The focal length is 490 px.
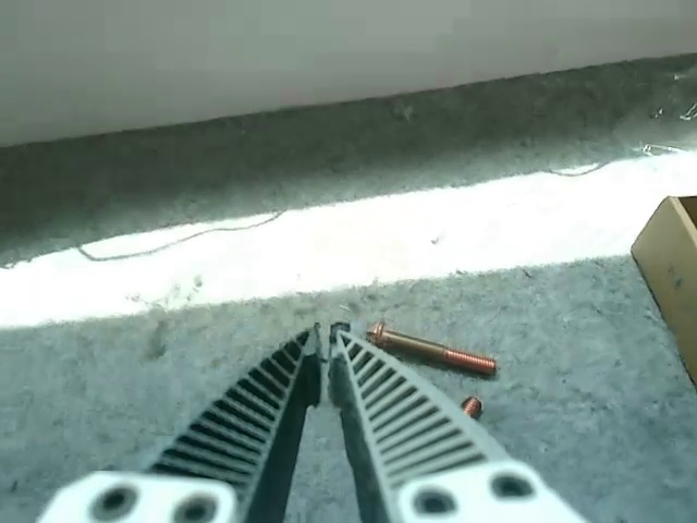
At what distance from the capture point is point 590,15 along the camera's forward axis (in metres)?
0.423

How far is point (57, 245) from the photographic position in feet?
1.160

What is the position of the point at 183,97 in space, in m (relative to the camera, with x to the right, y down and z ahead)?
(-0.141, -0.139, 0.421)

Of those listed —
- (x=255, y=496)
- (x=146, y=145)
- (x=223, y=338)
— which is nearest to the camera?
(x=255, y=496)

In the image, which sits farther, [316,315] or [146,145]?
[146,145]

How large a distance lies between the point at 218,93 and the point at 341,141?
115 millimetres

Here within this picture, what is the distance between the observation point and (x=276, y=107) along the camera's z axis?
44.3cm

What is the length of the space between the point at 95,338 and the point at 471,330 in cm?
23.0

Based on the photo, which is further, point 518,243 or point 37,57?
point 37,57

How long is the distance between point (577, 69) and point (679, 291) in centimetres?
27.0

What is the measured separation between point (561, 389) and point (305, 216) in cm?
20.2

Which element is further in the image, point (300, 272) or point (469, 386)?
point (300, 272)

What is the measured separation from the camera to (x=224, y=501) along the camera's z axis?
0.070 metres

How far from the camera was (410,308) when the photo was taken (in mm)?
306

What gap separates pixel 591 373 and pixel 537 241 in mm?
97

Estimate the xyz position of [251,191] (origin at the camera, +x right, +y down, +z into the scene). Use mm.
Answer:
(-75, -53, 380)

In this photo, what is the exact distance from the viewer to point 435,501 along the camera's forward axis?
0.073 meters

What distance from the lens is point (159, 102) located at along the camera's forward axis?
1.383ft

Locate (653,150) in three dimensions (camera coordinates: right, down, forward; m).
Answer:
(0.238, -0.085, 0.384)

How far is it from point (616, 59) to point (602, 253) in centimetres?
24.3

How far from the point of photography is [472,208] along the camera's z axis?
35.7cm

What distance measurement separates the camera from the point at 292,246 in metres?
0.342

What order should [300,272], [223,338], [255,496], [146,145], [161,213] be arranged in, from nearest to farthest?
[255,496] → [223,338] → [300,272] → [161,213] → [146,145]
